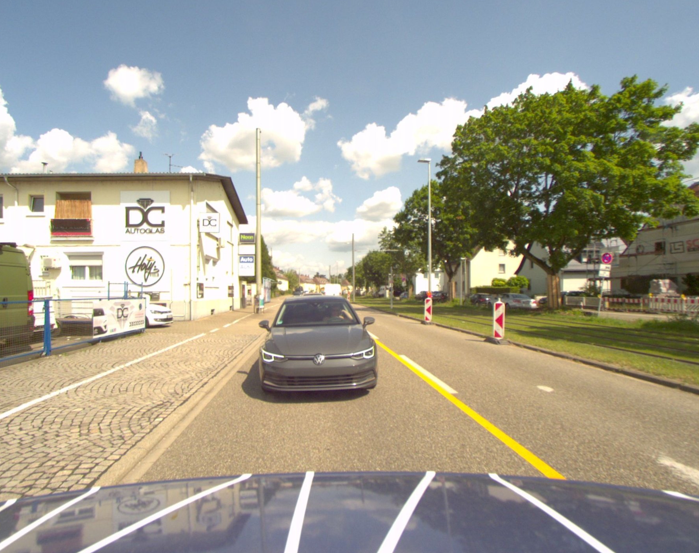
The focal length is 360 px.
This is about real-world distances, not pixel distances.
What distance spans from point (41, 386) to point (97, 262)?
45.5 ft

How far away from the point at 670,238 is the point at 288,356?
37.1m

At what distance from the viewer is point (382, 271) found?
80.3 meters

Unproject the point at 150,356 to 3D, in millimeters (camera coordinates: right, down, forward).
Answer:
(-5036, 1994, 8355)

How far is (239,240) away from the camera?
27.9 m

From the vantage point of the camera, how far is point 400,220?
141ft

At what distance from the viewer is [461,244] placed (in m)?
41.1

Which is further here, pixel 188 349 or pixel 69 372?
pixel 188 349

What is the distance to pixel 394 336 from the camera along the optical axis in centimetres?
1280

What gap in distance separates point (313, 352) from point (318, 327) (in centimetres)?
297

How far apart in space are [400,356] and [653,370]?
5.08 meters

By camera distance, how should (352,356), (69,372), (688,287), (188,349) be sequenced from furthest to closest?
(688,287) → (188,349) → (69,372) → (352,356)

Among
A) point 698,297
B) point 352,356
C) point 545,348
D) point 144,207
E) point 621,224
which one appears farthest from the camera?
point 698,297

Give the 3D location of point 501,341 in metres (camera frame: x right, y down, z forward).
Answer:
(4.28, 1.90, 10.76)

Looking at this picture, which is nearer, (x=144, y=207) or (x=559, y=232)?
(x=144, y=207)

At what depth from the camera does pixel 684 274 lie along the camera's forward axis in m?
30.2

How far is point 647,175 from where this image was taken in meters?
20.1

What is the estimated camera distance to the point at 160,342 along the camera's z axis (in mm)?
10611

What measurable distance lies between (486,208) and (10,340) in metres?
24.6

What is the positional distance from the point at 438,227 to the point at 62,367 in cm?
3953

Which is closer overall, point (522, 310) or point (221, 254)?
point (221, 254)

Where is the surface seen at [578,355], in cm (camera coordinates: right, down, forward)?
(554, 196, 942)

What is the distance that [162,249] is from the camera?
16960mm
